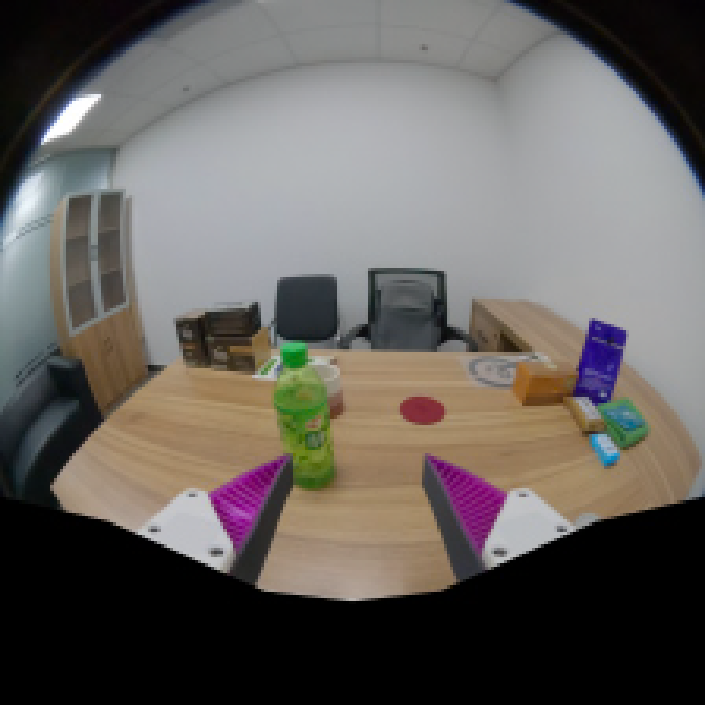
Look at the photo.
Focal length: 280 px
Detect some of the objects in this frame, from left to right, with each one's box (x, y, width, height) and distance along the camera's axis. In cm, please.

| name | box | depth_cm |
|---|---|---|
| black and brown box | [176, 312, 35, 56] | 63.9 |
| black and brown box | [205, 302, 56, 35] | 61.3 |
| black and brown box | [208, 327, 63, 48] | 64.5 |
| black office chair | [271, 274, 69, 72] | 158.3 |
| green plastic bottle | [274, 343, 60, 145] | 29.4 |
| white cup | [312, 365, 31, 54] | 52.2 |
| black office chair | [340, 268, 138, 84] | 128.2 |
| red round coaster | [400, 397, 44, 28] | 50.6 |
| wooden cabinet | [469, 299, 60, 53] | 122.2 |
| orange box | [513, 362, 66, 44] | 46.2 |

